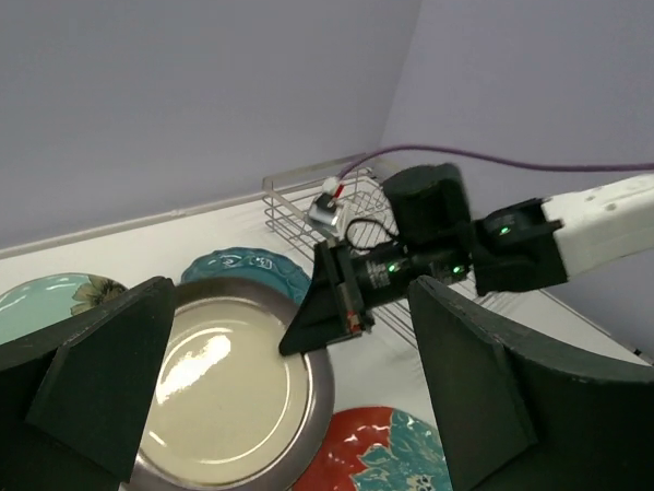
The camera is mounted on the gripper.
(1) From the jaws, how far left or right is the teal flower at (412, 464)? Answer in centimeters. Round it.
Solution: 12 right
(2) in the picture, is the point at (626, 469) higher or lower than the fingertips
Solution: lower
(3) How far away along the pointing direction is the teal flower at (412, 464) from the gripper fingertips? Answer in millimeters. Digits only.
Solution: 18
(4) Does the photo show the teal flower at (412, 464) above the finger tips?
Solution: no
